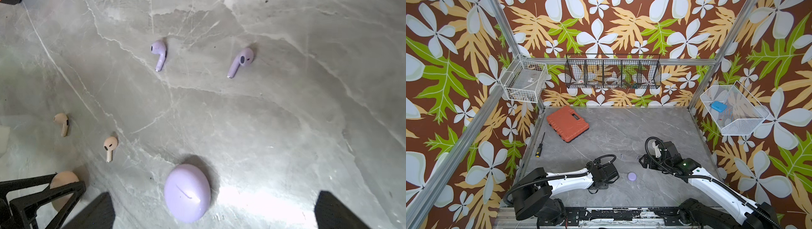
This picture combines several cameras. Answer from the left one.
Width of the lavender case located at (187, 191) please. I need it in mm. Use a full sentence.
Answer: The width of the lavender case located at (187, 191) is 48 mm.
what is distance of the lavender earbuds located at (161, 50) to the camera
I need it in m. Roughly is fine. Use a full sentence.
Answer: The camera is separated from the lavender earbuds located at (161, 50) by 0.23 m.
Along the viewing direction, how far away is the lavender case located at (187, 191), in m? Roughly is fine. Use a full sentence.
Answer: The camera is separated from the lavender case located at (187, 191) by 0.20 m.
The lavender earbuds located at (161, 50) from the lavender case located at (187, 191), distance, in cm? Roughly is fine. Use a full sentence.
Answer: The actual distance between the lavender earbuds located at (161, 50) and the lavender case located at (187, 191) is close to 14 cm.
